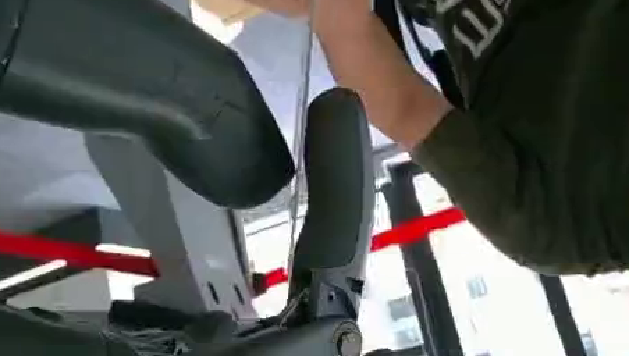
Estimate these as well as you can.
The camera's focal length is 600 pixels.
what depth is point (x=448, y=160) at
~28.4 inches
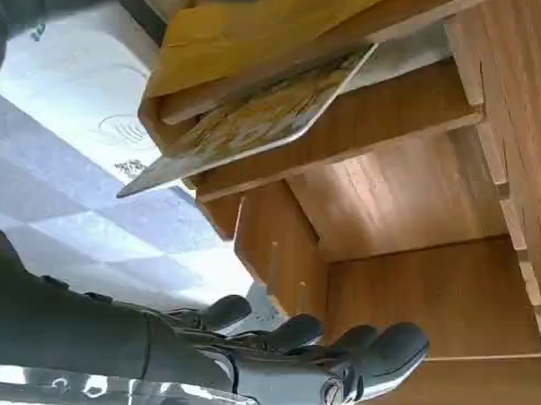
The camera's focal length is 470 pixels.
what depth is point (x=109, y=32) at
~7.4 inches
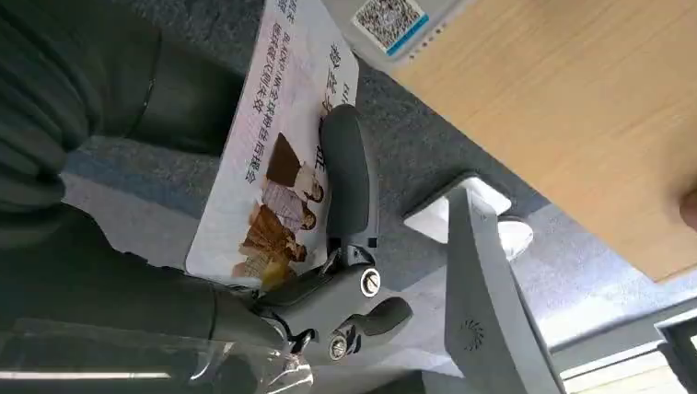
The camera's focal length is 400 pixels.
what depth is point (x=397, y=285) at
~82.3 inches
